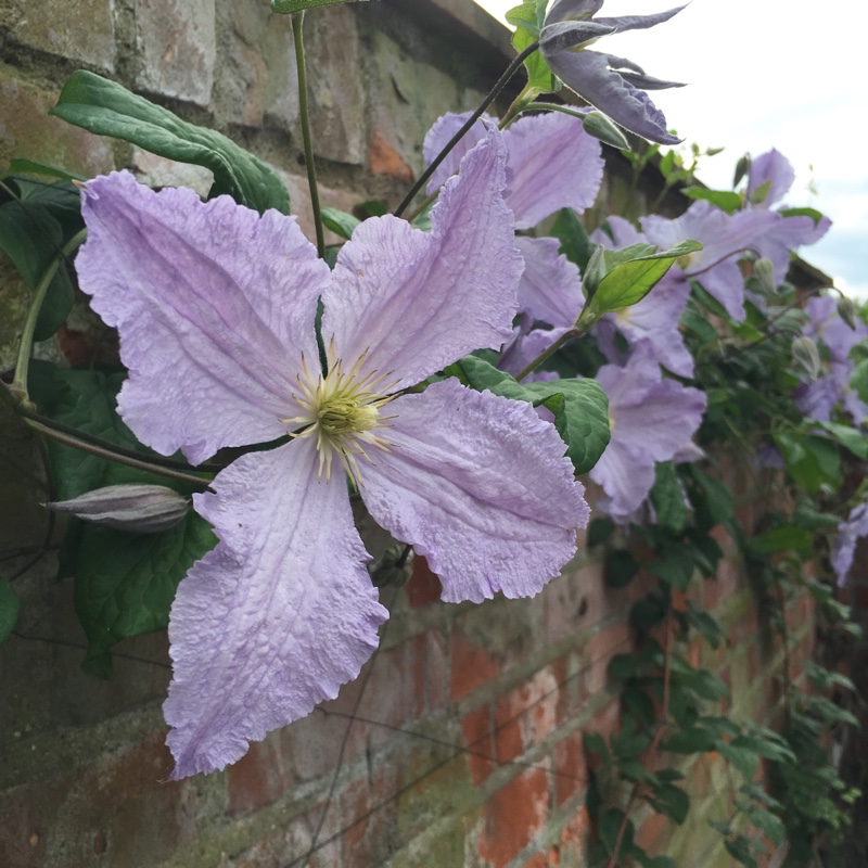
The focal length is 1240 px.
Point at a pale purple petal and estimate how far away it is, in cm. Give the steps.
Position in the image: (268, 607)
Edges: (213, 769), (314, 444)
Apparent size = √((314 − 213)² + (769 − 444)²) = 340 px
Real size ≈ 6.6 cm
Distance = focal length × real size ÷ apparent size = 1240 × 6.6 ÷ 340 = 24.1 cm
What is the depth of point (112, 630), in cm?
25.9
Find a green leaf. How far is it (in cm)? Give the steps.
Position in the image: (105, 552)
Edges: (75, 370), (138, 633)
Apparent size = √((138 − 75)² + (633 − 370)²) = 270 px
Real size ≈ 5.8 cm
Distance = focal length × real size ÷ apparent size = 1240 × 5.8 ÷ 270 = 26.6 cm
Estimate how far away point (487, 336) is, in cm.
26.1
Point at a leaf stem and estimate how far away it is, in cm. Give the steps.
Position in the image: (305, 129)
Edges: (296, 12), (320, 257)
Apparent size = √((320 − 296)² + (257 − 12)²) = 246 px
Real size ≈ 5.4 cm
Distance = focal length × real size ÷ apparent size = 1240 × 5.4 ÷ 246 = 27.2 cm
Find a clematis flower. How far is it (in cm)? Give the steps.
Position in the image: (337, 419)
Edges: (294, 219), (329, 697)
Apparent size = √((329 − 294)² + (697 − 219)²) = 479 px
Real size ≈ 9.6 cm
Distance = focal length × real size ÷ apparent size = 1240 × 9.6 ÷ 479 = 24.9 cm
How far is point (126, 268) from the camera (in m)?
0.22
